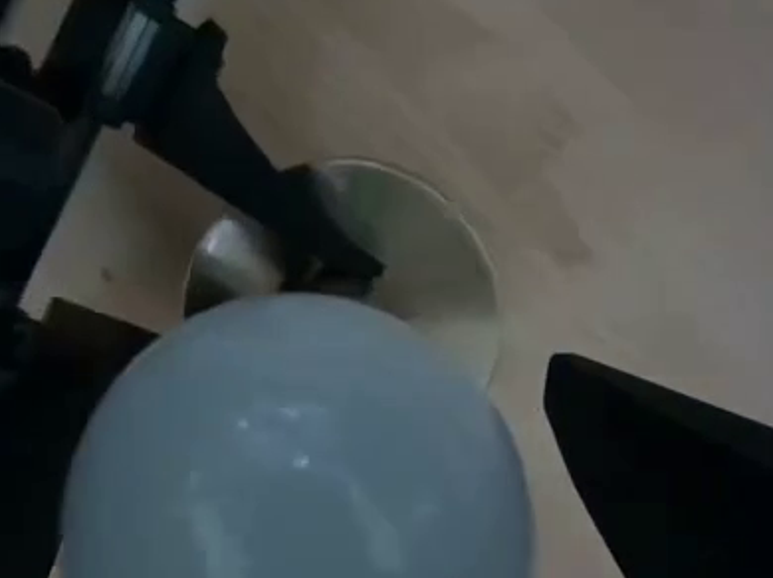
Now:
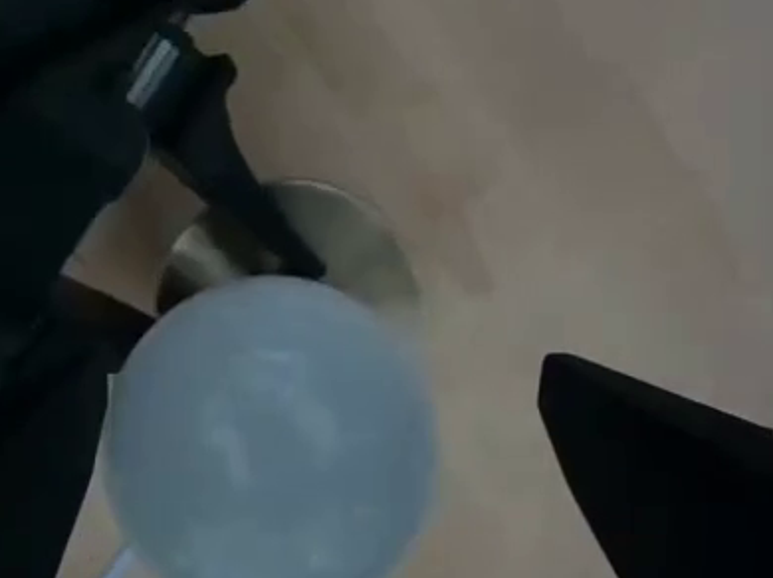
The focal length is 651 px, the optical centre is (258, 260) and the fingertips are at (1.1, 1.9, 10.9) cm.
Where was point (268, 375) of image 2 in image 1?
[287, 432]
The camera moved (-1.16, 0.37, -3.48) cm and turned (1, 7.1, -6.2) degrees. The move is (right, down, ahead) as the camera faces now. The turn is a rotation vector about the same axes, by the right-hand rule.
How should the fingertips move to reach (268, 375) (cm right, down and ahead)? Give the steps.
In image 1: (287, 432)
Lens distortion: small
Corrected for the turn = (287, 432) rotated by (-1, -7.1, 6.2) degrees = (187, 443)
Parallax in x = 187 - 268 = -81 px
Pixels from centre = 187 - 258 = -71 px
Depth = (focal length * move right - pixels from centre * move ahead) / parallax = (651 * (-1.16) - (-71) * (-3.48)) / (-81) = (-755.16 - 247.08) / (-81) = -1002.24 / (-81) = 12.4 cm
Right of the camera = (x - centre x) * depth / focal length = (268 - 258) * 12.4 / 651 = 0.2 cm
Down from the camera = (y - centre y) * depth / focal length = (375 - 260) * 12.4 / 651 = 2.2 cm
Offset = (right, down, depth) - fingertips = (0.2, 2.2, 12.4) - (1.1, 1.9, 10.9) = (-0.9, 0.3, 1.5) cm
Between the fingers? maybe
